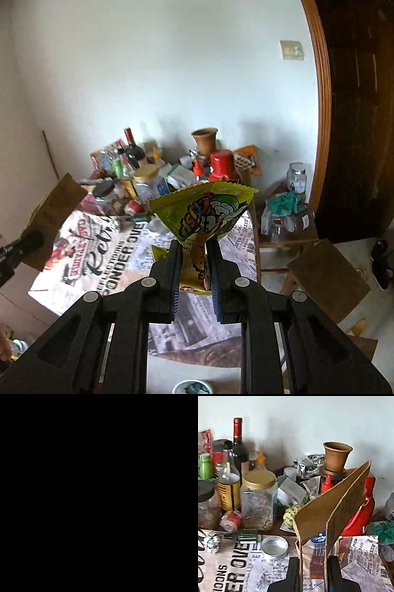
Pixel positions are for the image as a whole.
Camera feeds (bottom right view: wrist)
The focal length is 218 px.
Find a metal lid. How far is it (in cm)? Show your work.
Position in the image: (273, 546)
Endpoints: (260, 546), (288, 548)
Span in pixels = sqrt((288 - 260)^2 + (548 - 546)^2) = 28 px
Real span: about 7.3 cm
Depth = focal length * real span / span in pixels = 218 * 7.3 / 28 = 56.8 cm
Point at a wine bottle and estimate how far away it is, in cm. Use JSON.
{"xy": [240, 447], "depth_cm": 60.4}
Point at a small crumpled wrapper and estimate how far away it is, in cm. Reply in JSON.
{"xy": [213, 542], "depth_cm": 49.0}
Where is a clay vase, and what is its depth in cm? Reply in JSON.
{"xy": [336, 456], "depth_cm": 58.2}
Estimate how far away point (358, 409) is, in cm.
72.3
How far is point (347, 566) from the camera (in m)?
0.537
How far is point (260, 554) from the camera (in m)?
0.537
